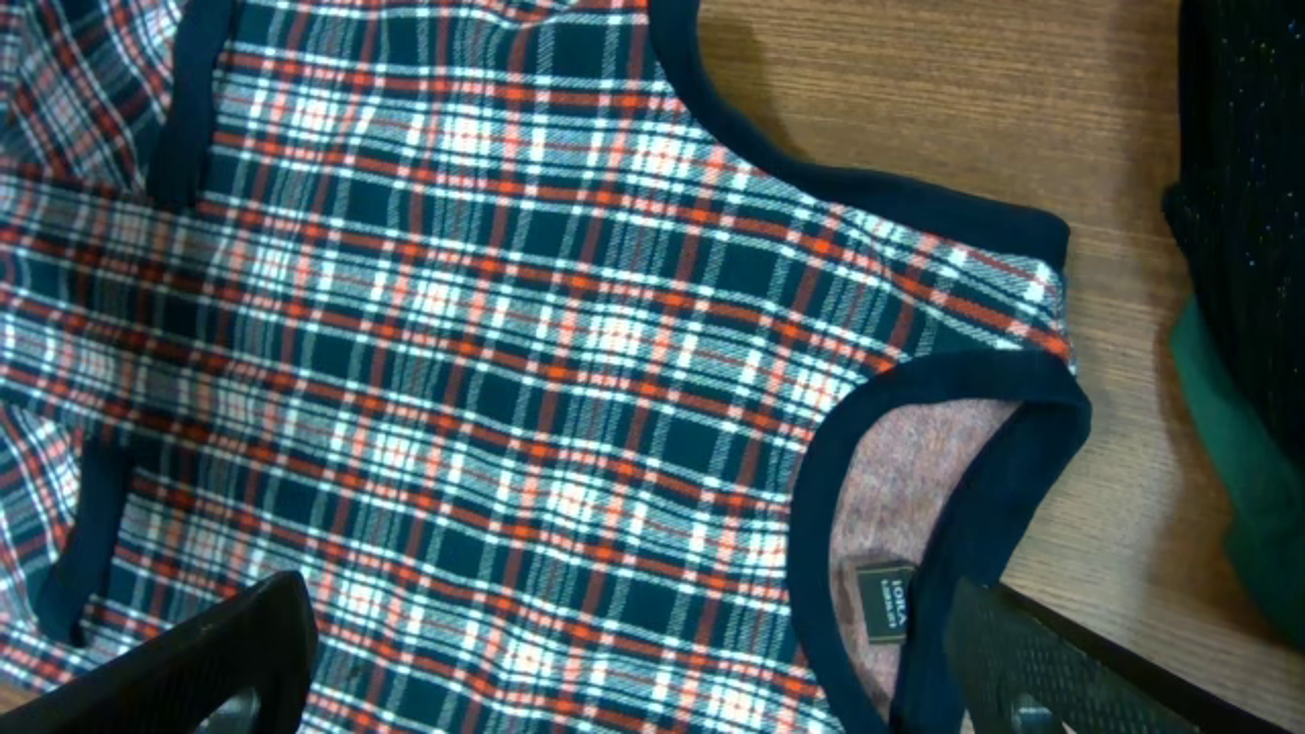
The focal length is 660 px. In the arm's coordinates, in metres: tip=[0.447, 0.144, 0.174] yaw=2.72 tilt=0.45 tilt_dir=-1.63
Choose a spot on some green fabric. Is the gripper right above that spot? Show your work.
Green fabric: at (1261, 478)
Going straight down, the gripper lands at: (721, 447)
Gap right in the image ≈ 0.188 m
Gap up in the image ≈ -0.004 m
Image right, in the arm's axes = (cos(yaw), sin(yaw)) = (cos(2.72), sin(2.72)) = (-0.912, 0.409)
Image up, in the arm's axes = (-sin(yaw), cos(yaw)) = (-0.409, -0.912)
Move = gap right × image right + gap up × image up = 0.188 × (-0.912, 0.409) + (-0.004) × (-0.409, -0.912) = (-0.170, 0.081) m
Target = tip + move = (0.447, 0.144) + (-0.170, 0.081) = (0.277, 0.225) m
Length of the move = √((-0.170)² + 0.081²) = 0.188 m
Lined up (within 0.02 m)? 0.188 ≥ 0.02, so no
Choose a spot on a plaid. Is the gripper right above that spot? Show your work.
Plaid: at (478, 353)
Going straight down, the gripper lands at: (721, 447)
Gap right in the image ≈ -0.108 m
Gap up in the image ≈ 0.038 m
Image right, in the arm's axes = (cos(yaw), sin(yaw)) = (cos(2.72), sin(2.72)) = (-0.912, 0.409)
Image up, in the arm's axes = (-sin(yaw), cos(yaw)) = (-0.409, -0.912)
Move = gap right × image right + gap up × image up = -0.108 × (-0.912, 0.409) + 0.038 × (-0.409, -0.912) = (0.083, -0.079) m
Target = tip + move = (0.447, 0.144) + (0.083, -0.079) = (0.530, 0.065) m
Length of the move = √(0.083² + (-0.079)²) = 0.115 m
Lined up (within 0.02 m)? 0.115 ≥ 0.02, so no
